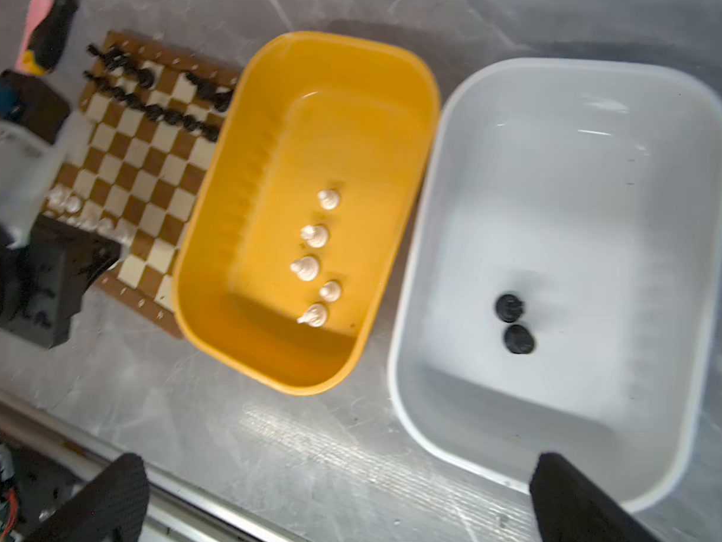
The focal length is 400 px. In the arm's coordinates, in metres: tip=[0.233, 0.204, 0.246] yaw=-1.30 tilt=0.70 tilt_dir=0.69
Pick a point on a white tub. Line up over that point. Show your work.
White tub: pixel (582, 81)
Going straight down, the gripper lands at: (427, 362)
Offset right in the image ≈ 0.108 m
Offset up in the image ≈ 0.172 m
Image right, in the arm's axes = (cos(yaw), sin(yaw)) = (cos(-1.30), sin(-1.30)) = (0.267, -0.964)
Image up, in the arm's axes = (-sin(yaw), cos(yaw)) = (0.964, 0.267)
Move = offset right × image right + offset up × image up = 0.108 × (0.267, -0.964) + 0.172 × (0.964, 0.267) = (0.195, -0.058) m
Target = tip + move = (0.233, 0.204) + (0.195, -0.058) = (0.428, 0.146) m
Distance to move = √(0.195² + (-0.058)²) = 0.203 m
Lined up before moving (within 0.02 m)? 0.203 ≥ 0.02, so no
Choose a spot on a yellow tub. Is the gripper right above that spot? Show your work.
Yellow tub: pixel (214, 179)
Going straight down, the gripper lands at: (427, 362)
Offset right in the image ≈ -0.159 m
Offset up in the image ≈ 0.134 m
Image right, in the arm's axes = (cos(yaw), sin(yaw)) = (cos(-1.30), sin(-1.30)) = (0.267, -0.964)
Image up, in the arm's axes = (-sin(yaw), cos(yaw)) = (0.964, 0.267)
Move = offset right × image right + offset up × image up = -0.159 × (0.267, -0.964) + 0.134 × (0.964, 0.267) = (0.087, 0.189) m
Target = tip + move = (0.233, 0.204) + (0.087, 0.189) = (0.320, 0.393) m
Distance to move = √(0.087² + 0.189²) = 0.208 m
Lined up (within 0.02 m)? 0.208 ≥ 0.02, so no
